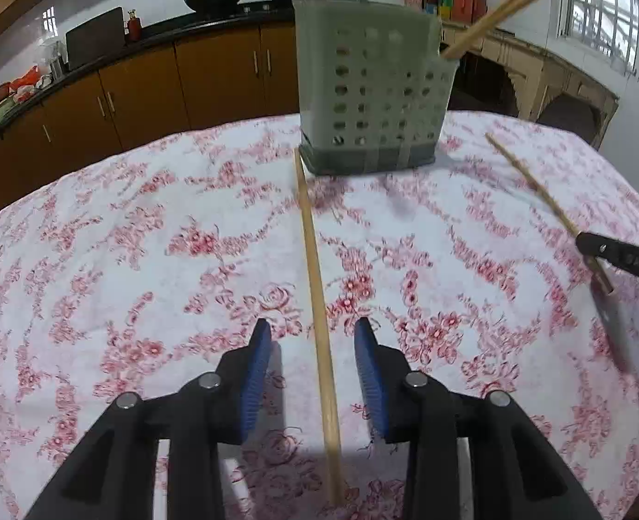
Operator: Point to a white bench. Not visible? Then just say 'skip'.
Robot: skip
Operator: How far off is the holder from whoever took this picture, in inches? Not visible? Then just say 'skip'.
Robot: The holder sits about 7 inches away.
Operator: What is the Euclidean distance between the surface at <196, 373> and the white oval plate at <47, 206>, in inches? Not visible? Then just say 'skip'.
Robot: skip
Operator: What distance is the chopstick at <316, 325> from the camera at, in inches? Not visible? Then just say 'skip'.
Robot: The depth is 6 inches.
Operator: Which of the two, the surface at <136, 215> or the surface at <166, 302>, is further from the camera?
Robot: That would be the surface at <136, 215>.
